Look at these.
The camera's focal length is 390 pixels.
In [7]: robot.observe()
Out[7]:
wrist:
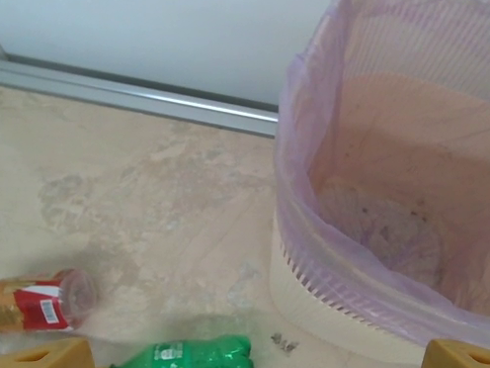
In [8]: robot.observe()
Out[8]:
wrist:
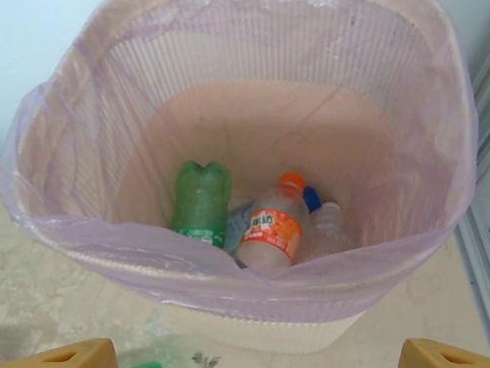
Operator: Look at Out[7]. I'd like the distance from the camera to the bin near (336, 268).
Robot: approx. 17.5 cm
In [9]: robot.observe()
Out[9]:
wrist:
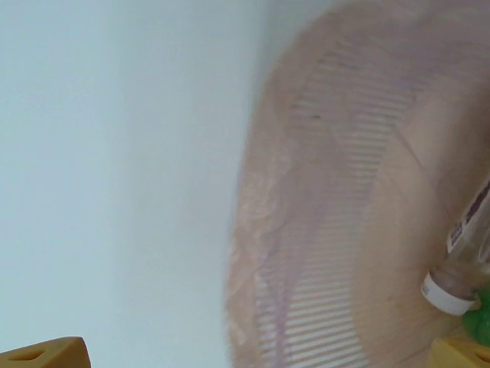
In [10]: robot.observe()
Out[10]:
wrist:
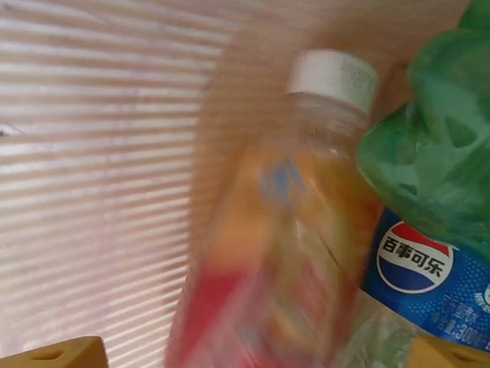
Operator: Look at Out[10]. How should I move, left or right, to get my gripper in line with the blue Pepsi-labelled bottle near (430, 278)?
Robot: right
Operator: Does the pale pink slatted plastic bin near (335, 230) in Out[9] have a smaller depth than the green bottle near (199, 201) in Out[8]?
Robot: yes
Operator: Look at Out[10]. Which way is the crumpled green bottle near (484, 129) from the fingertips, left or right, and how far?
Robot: 4.9 cm right
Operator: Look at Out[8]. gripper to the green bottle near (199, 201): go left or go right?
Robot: left
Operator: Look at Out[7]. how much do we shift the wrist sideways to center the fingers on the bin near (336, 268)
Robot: 3.5 cm right
